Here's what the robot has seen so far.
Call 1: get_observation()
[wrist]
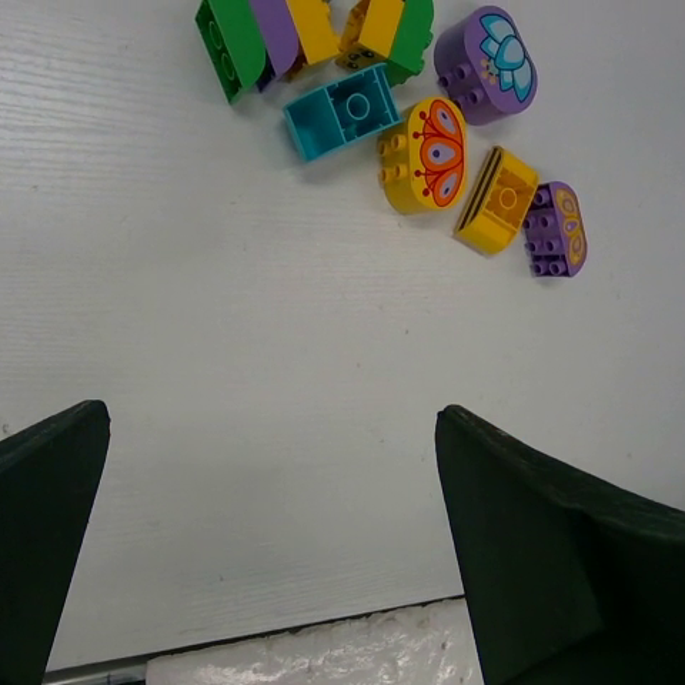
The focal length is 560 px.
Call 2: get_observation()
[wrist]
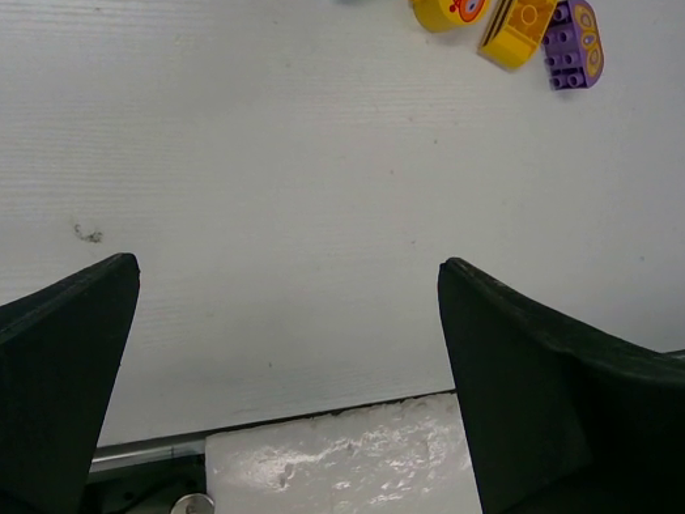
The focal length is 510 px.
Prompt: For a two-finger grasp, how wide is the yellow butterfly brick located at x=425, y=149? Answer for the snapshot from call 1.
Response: 4.8 cm

